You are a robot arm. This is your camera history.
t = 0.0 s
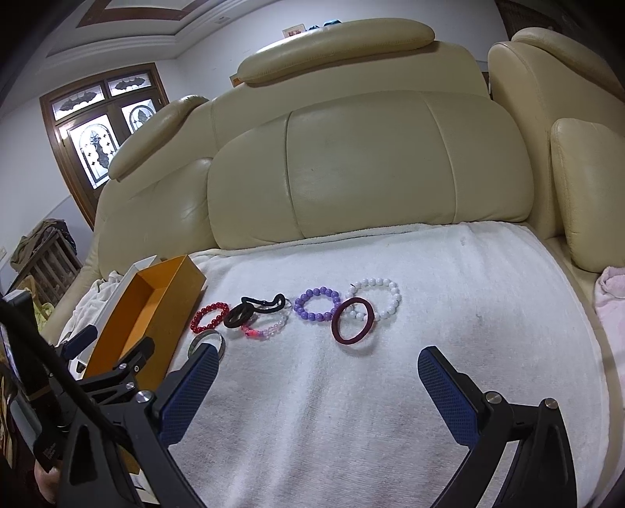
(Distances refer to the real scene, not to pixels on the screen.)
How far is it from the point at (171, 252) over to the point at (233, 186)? 0.261 m
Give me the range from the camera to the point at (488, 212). 0.331 m
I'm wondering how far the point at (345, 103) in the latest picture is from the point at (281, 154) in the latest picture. 0.162 m
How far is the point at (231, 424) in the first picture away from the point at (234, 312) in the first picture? 0.151 m
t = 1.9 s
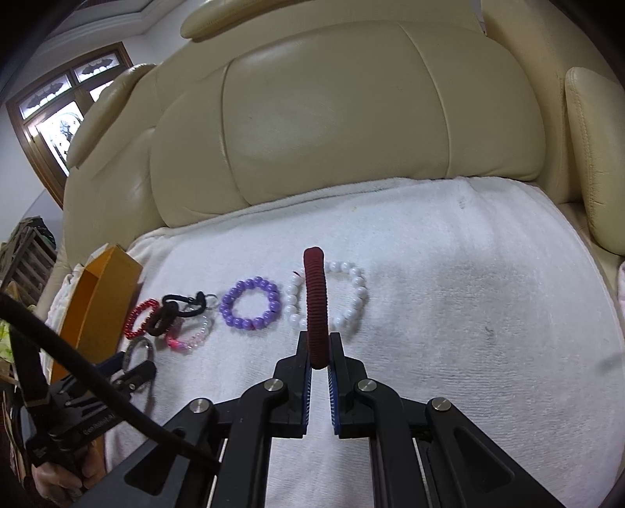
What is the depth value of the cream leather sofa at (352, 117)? 0.232 m
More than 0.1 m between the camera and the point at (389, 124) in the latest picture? yes
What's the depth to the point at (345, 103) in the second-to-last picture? 0.371 m
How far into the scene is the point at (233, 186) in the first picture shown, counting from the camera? 0.462 m
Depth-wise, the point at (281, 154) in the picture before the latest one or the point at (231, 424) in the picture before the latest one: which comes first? the point at (231, 424) in the picture before the latest one
